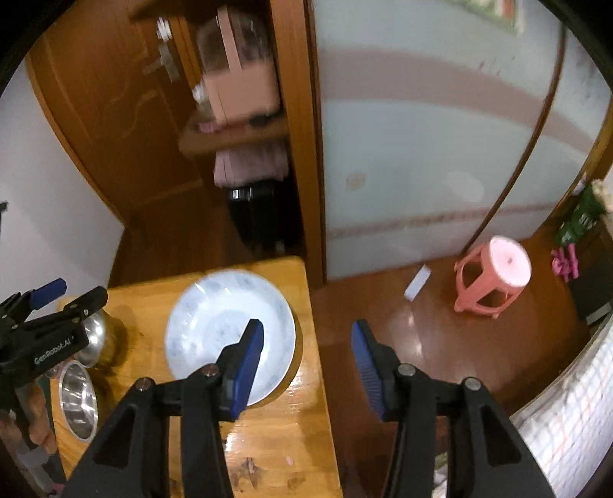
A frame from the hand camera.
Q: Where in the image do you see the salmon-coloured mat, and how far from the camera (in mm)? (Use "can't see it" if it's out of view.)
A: can't see it
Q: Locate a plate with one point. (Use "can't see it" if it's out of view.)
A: (214, 321)
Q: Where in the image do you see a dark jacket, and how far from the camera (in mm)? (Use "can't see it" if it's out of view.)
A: can't see it
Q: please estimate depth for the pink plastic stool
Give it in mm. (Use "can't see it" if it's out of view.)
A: From where the picture was taken, the pink plastic stool is about 686 mm away.
